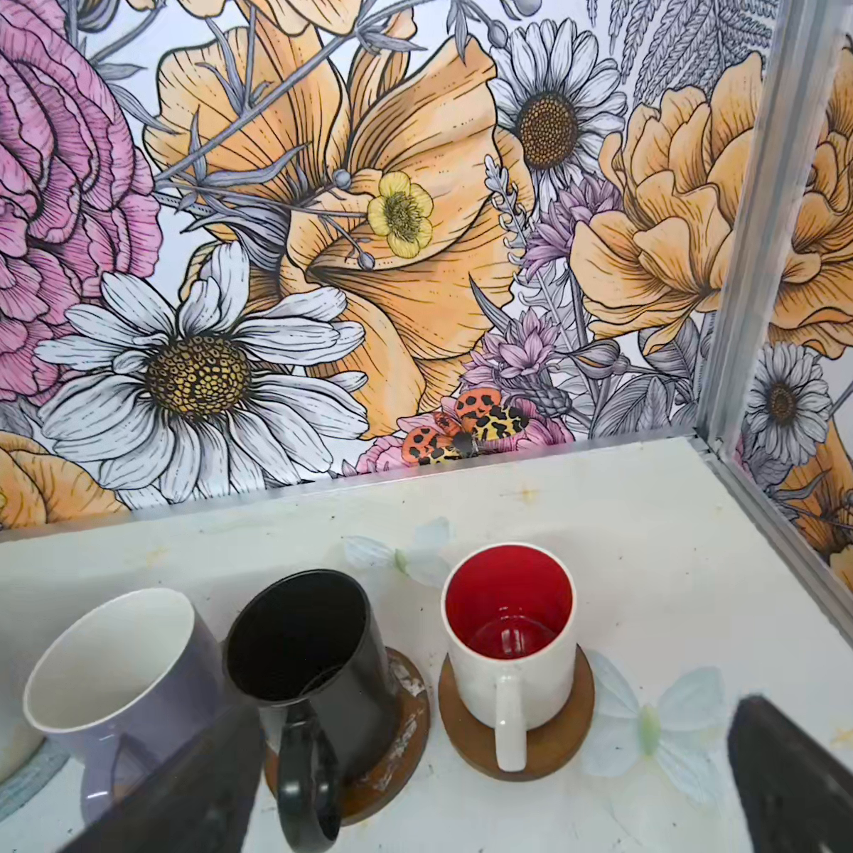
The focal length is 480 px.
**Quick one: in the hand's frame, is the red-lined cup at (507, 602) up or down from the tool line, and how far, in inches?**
7 down

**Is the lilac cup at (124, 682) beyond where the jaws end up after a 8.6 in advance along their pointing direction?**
No

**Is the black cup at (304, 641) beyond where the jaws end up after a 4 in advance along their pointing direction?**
Yes

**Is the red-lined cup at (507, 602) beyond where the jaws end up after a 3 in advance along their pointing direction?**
Yes

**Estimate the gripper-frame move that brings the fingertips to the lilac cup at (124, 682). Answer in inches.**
10 to the left; 8 down; 7 forward

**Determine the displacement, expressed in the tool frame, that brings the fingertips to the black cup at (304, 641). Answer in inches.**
5 to the left; 7 down; 7 forward

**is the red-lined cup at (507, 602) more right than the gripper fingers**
Yes

